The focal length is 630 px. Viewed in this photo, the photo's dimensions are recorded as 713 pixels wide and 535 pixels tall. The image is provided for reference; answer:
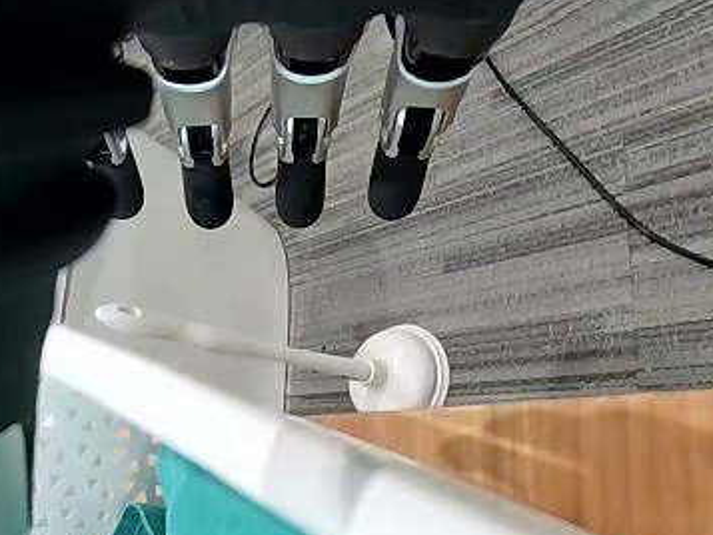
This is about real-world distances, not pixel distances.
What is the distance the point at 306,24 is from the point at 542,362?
2.096 feet

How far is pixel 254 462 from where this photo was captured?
0.495ft

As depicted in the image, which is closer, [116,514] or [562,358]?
[116,514]

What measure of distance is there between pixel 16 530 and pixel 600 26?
0.78m

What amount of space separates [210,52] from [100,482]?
0.624 feet

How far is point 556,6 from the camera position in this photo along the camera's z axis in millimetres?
789

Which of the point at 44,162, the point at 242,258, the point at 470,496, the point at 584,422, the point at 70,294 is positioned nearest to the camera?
the point at 44,162

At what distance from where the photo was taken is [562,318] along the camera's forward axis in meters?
0.68

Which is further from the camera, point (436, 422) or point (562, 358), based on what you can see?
point (562, 358)

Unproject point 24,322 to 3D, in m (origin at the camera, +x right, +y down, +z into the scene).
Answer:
(-0.039, 0.006, 0.069)

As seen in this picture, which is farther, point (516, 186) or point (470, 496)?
point (516, 186)

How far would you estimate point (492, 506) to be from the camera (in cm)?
12.8

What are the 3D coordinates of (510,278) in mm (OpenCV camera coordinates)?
(163, 16, 731)

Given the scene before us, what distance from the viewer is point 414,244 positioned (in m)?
0.83

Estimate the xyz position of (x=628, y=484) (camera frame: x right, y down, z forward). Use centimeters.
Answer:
(7.7, 6.3, 18.8)

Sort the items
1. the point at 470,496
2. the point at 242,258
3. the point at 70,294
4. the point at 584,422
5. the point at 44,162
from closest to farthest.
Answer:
the point at 44,162, the point at 470,496, the point at 584,422, the point at 70,294, the point at 242,258

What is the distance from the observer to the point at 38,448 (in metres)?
0.23

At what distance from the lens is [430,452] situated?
0.23m

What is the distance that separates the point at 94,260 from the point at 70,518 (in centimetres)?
51.9

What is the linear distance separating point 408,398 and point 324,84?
0.63m

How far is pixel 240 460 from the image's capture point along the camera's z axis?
0.15 m

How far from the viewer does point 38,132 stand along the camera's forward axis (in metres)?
0.06

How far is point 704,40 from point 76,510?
680 mm
